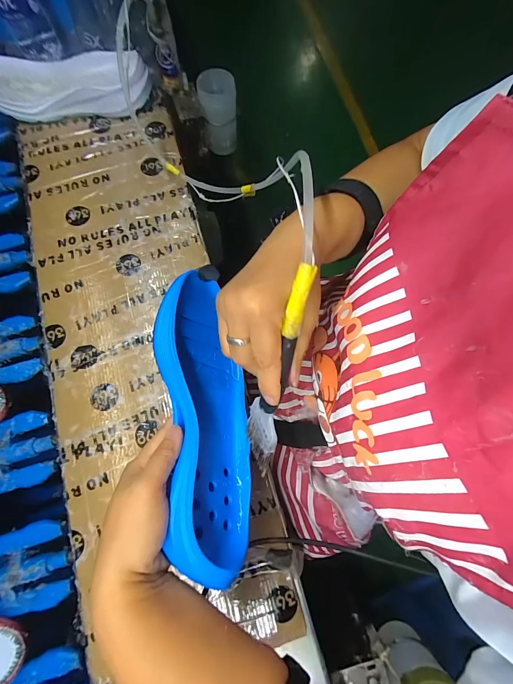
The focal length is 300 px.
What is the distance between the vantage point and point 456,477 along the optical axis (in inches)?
5.71

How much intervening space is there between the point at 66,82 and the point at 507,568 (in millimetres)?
734

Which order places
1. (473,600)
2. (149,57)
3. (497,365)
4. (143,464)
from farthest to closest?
(149,57)
(143,464)
(473,600)
(497,365)

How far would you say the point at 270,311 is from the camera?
193 mm

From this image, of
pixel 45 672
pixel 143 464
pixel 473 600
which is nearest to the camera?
pixel 473 600

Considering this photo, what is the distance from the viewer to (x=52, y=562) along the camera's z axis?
36.5cm

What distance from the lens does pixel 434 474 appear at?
15.4 cm

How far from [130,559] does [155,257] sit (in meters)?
0.353

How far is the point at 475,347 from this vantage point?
15.1cm

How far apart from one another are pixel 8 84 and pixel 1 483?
0.594m

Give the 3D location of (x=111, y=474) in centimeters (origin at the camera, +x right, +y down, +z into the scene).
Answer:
(-17.1, 15.7, 35.7)

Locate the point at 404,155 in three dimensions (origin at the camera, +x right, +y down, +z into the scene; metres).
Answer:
(0.132, -0.167, 0.270)

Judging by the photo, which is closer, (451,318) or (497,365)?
(497,365)

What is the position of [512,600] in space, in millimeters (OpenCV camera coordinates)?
(118, 120, 140)

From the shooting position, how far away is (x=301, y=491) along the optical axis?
0.362m

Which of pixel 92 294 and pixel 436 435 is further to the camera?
pixel 92 294

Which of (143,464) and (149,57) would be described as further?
(149,57)

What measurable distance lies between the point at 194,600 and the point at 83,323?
1.104 ft

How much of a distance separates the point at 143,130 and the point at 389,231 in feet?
1.427

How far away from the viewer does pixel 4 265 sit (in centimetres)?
45.3

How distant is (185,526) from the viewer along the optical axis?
218 millimetres

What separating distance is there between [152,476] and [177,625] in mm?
87

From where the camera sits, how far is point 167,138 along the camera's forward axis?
477mm
